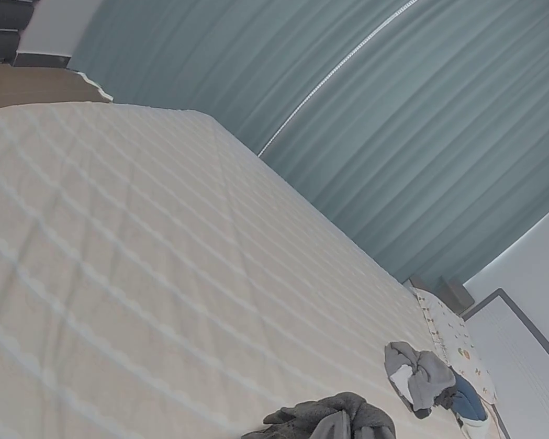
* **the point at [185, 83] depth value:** 1665 mm
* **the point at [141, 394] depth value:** 268 mm
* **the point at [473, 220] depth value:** 1527 mm
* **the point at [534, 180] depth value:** 1337 mm
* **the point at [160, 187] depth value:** 640 mm
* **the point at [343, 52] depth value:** 1426 mm
